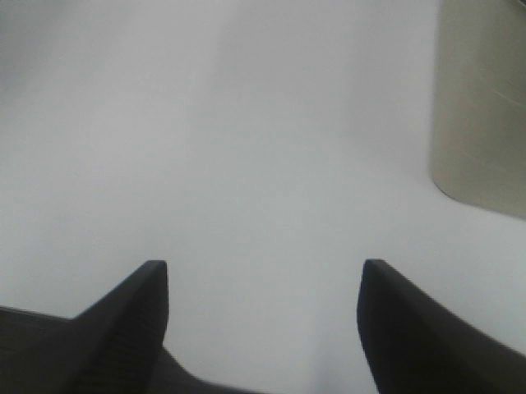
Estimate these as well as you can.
<question>How much farther forward along the gripper's pointing direction is the beige container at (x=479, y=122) than the fingertips (cm)?</question>
<answer>18.5 centimeters</answer>
<question>Looking down from my wrist, is the beige container off to my left? True or false?</question>
<answer>false</answer>
<question>How much do I need to move up or down, in my own frame, to center the gripper on the beige container (cm)?</question>
<answer>0.7 centimeters up</answer>
